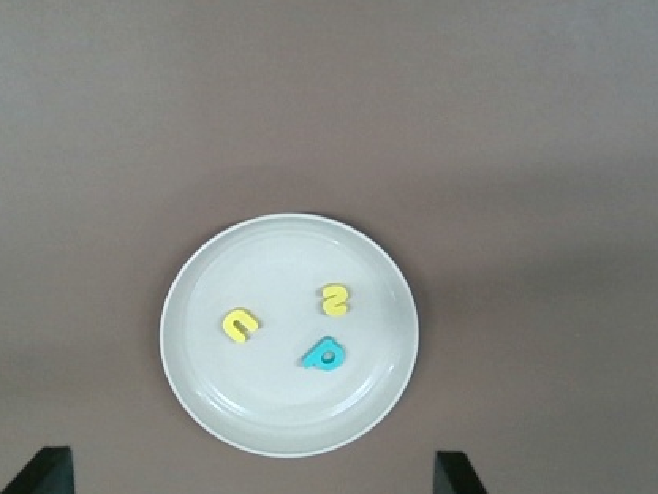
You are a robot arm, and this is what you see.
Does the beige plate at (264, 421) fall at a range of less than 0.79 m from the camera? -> Yes.
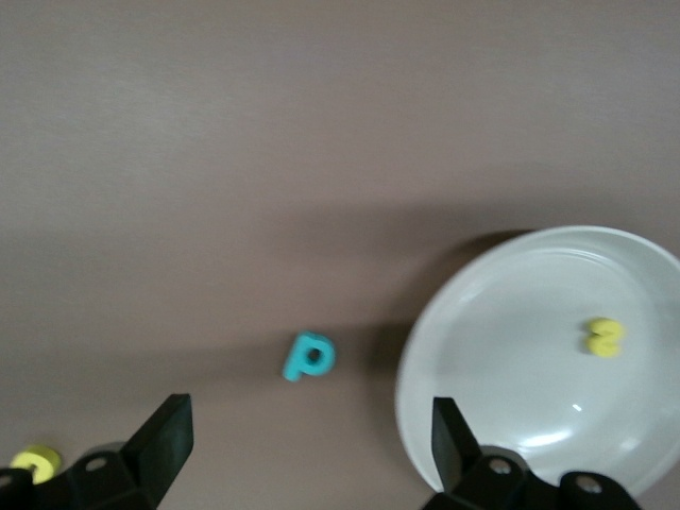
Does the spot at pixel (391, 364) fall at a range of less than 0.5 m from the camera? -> Yes.
